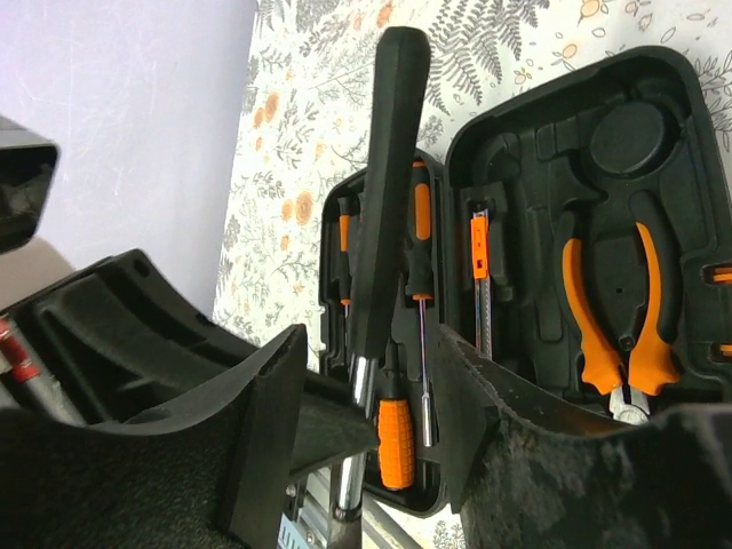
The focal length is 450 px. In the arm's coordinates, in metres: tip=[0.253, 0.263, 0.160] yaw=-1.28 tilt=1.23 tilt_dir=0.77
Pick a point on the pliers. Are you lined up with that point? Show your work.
Pliers: at (652, 368)
Where the gripper would land if it went straight down: (388, 335)
Offset right in the image ≈ 0.036 m
Offset up in the image ≈ -0.015 m
Image right, in the arm's axes = (cos(yaw), sin(yaw)) = (cos(-1.28), sin(-1.28)) = (0.287, -0.958)
Image up, in the arm's axes = (-sin(yaw), cos(yaw)) = (0.958, 0.287)
Move = offset right · image right + offset up · image up = 0.036 · (0.287, -0.958) + (-0.015) · (0.958, 0.287) = (-0.004, -0.039) m
Goal = tip + move = (0.253, 0.263) + (-0.004, -0.039) = (0.249, 0.224) m
Length of the move = √((-0.004)² + (-0.039)²) = 0.039 m
Lined up (within 0.02 m)? 0.039 ≥ 0.02, so no
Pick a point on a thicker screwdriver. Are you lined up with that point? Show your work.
Thicker screwdriver: at (420, 285)
Where the gripper would land if it went straight down: (388, 335)
Offset right in the image ≈ -0.105 m (measured parallel to the ground, though from here the point appears right of the landing spot)
Offset up in the image ≈ 0.033 m
Image right, in the arm's axes = (cos(yaw), sin(yaw)) = (cos(-1.28), sin(-1.28)) = (0.287, -0.958)
Image up, in the arm's axes = (-sin(yaw), cos(yaw)) = (0.958, 0.287)
Move = offset right · image right + offset up · image up = -0.105 · (0.287, -0.958) + 0.033 · (0.958, 0.287) = (0.001, 0.110) m
Goal = tip + move = (0.253, 0.263) + (0.001, 0.110) = (0.254, 0.373) m
Length of the move = √(0.001² + 0.110²) = 0.110 m
Lined up (within 0.02 m)? 0.110 ≥ 0.02, so no
